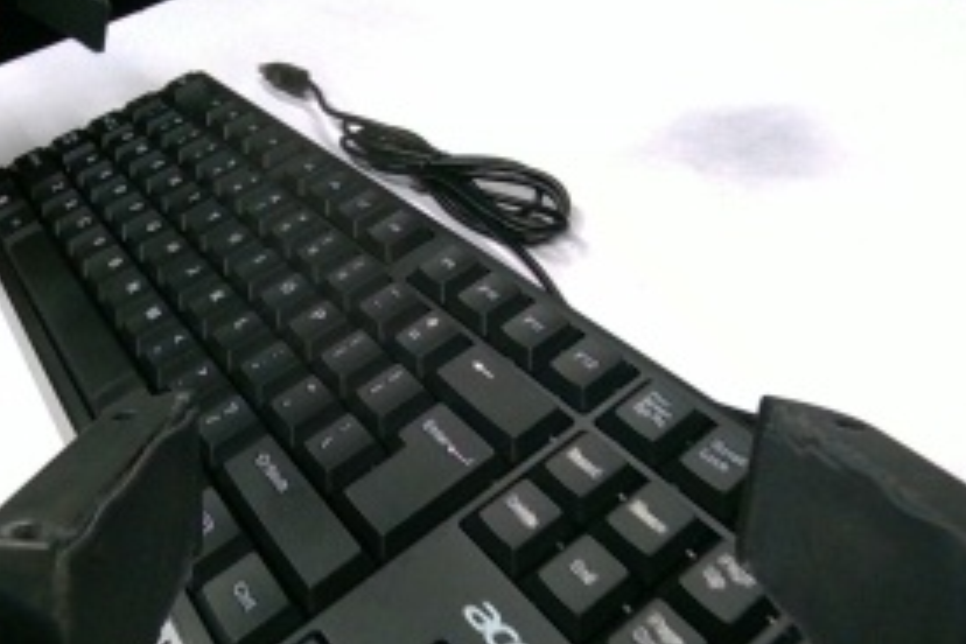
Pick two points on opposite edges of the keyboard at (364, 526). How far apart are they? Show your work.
Physical size: about 12.9 cm
Endpoints: (175, 622), (669, 374)
Size in pixels = sqrt((669 - 175)^2 + (622 - 374)^2) = 553 px
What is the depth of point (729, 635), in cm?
13.8
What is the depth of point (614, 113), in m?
0.312
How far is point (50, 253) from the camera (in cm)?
28.2
